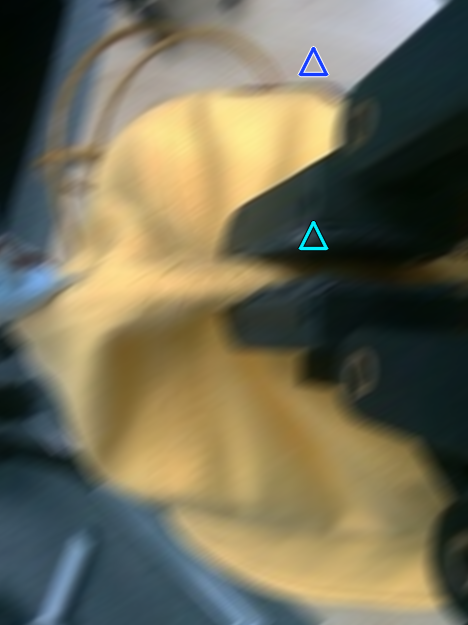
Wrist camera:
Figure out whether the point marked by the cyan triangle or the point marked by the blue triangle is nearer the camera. the point marked by the cyan triangle
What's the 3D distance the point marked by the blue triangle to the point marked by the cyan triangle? 44.6 centimeters
